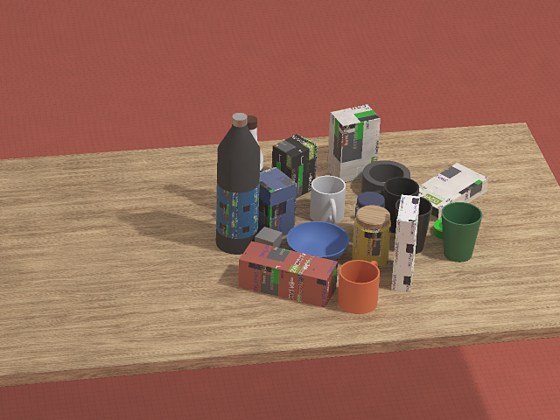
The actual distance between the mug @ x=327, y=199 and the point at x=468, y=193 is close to 0.33 m.
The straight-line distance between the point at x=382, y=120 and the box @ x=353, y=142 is 1.54 m.
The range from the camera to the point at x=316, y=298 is 4.13 m.
